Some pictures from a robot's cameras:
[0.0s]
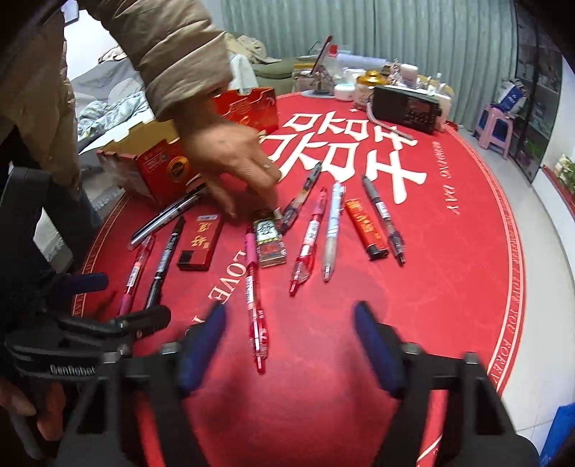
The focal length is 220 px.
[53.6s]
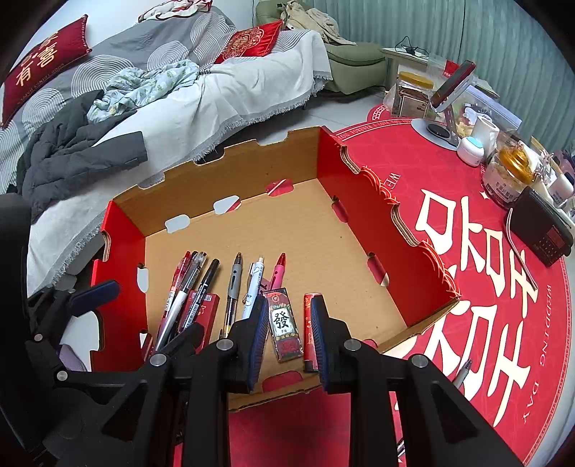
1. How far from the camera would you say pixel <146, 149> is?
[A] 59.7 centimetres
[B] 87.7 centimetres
A
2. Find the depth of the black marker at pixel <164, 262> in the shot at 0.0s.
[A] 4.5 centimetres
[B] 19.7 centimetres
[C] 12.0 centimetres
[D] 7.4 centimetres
B
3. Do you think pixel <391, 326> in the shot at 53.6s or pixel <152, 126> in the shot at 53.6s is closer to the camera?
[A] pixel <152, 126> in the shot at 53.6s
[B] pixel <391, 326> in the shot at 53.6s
B
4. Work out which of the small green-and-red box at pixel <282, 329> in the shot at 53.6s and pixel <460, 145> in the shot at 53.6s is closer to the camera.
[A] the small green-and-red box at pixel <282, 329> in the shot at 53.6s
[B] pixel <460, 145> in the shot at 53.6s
A
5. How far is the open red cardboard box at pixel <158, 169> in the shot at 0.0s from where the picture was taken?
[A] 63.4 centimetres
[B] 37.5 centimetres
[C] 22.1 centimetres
C
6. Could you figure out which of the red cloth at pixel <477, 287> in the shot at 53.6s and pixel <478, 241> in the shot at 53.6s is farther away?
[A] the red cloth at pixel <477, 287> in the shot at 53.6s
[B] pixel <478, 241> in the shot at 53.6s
B
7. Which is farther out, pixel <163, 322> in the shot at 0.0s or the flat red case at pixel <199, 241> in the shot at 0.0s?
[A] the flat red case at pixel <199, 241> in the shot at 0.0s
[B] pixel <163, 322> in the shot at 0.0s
A
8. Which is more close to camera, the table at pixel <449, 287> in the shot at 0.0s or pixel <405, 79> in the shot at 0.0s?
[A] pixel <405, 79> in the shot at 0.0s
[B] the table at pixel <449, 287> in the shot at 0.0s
B
